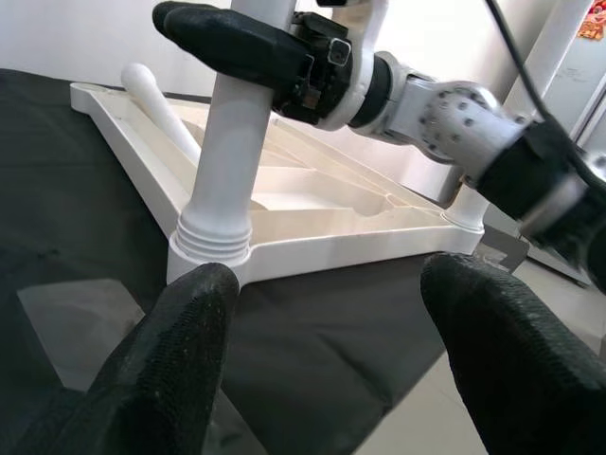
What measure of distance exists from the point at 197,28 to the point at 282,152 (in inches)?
16.04

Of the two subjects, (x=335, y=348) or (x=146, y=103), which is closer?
(x=335, y=348)

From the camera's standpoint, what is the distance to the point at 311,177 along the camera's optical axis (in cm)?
53.0

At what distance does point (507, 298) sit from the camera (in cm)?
7.2

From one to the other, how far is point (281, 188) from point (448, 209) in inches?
8.62

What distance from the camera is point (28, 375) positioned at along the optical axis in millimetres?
185

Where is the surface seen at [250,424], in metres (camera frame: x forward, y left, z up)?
(0.199, 0.029, -0.101)

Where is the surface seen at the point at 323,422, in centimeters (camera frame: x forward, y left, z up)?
(21.3, -0.9, -10.8)

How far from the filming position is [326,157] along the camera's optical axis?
610mm

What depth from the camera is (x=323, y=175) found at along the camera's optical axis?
1.749 ft

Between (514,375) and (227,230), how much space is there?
220 millimetres

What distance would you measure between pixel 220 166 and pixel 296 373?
13.8 centimetres

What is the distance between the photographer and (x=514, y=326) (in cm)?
6.8

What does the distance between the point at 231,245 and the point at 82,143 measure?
0.31 metres

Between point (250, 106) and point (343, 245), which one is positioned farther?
point (343, 245)

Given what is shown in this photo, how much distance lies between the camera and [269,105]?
0.784 ft

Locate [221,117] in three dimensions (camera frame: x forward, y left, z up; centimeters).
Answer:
(23.3, 5.1, 6.7)

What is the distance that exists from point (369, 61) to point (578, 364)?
0.21 meters

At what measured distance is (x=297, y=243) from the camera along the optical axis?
323mm

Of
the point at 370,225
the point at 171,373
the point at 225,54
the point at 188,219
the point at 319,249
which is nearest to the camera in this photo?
the point at 171,373

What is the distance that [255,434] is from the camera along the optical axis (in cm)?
19.4

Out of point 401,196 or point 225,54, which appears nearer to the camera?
point 225,54

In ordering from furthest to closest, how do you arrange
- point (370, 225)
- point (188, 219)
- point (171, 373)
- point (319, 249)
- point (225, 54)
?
point (370, 225)
point (319, 249)
point (188, 219)
point (225, 54)
point (171, 373)
